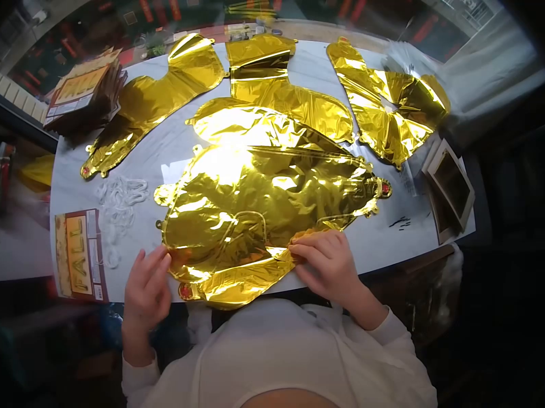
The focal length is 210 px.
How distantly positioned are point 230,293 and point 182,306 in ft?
1.512

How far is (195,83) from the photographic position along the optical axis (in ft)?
1.265

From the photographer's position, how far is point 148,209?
1.106 feet

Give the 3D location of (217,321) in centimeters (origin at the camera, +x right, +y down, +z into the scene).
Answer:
(-13.0, 28.5, 44.1)

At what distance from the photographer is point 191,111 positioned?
0.378 meters

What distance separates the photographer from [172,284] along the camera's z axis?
323 mm

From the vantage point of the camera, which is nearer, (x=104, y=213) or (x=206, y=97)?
(x=104, y=213)

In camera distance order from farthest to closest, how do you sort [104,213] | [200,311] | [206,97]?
[200,311]
[206,97]
[104,213]

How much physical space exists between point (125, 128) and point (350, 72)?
1.834 feet

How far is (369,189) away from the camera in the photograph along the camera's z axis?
0.388 metres

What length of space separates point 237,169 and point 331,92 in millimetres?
285

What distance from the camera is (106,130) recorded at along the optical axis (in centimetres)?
35.1

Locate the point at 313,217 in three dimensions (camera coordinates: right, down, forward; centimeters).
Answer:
(7.3, 2.4, 36.8)

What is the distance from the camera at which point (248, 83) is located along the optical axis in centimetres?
39.6

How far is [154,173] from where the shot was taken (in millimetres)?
351

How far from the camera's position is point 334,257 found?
0.299m

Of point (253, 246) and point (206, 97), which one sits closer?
point (253, 246)

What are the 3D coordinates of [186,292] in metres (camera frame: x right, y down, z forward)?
(-0.146, 0.151, 0.315)

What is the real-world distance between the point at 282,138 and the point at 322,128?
9.2 cm

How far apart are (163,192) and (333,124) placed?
14.08 inches

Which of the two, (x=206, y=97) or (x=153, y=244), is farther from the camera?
(x=206, y=97)

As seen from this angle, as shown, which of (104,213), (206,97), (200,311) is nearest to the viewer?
(104,213)

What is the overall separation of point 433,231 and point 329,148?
0.322 m
